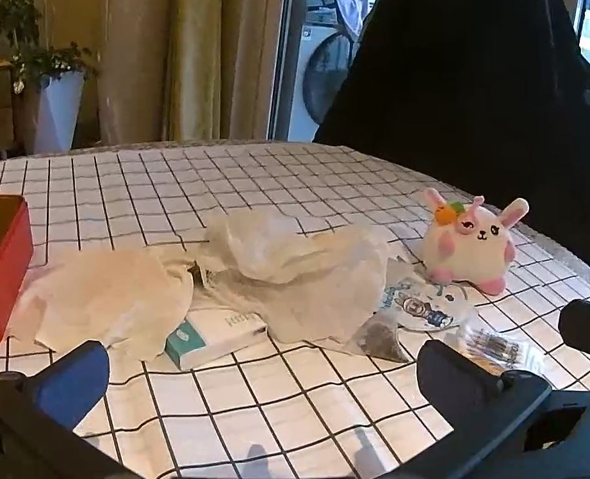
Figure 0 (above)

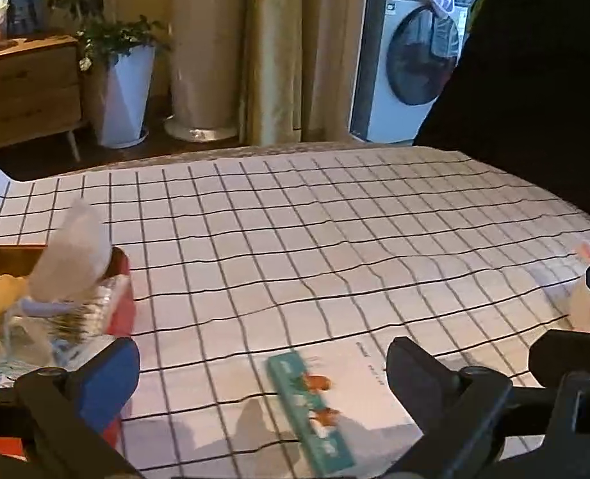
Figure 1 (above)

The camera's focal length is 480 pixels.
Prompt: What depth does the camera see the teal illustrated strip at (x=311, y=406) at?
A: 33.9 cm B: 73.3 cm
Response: A: 33.9 cm

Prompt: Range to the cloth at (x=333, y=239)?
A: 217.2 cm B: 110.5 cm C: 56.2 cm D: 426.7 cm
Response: C: 56.2 cm

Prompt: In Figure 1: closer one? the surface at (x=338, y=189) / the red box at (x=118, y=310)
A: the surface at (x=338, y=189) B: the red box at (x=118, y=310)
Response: B: the red box at (x=118, y=310)

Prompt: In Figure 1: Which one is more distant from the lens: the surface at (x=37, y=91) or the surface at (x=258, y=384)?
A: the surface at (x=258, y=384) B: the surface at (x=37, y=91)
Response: B: the surface at (x=37, y=91)

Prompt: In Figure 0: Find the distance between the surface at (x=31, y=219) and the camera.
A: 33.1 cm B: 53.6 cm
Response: B: 53.6 cm

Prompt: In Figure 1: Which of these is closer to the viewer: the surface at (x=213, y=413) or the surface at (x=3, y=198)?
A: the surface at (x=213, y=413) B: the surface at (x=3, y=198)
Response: A: the surface at (x=213, y=413)

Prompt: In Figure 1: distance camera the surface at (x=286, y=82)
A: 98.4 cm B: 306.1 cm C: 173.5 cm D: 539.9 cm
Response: C: 173.5 cm

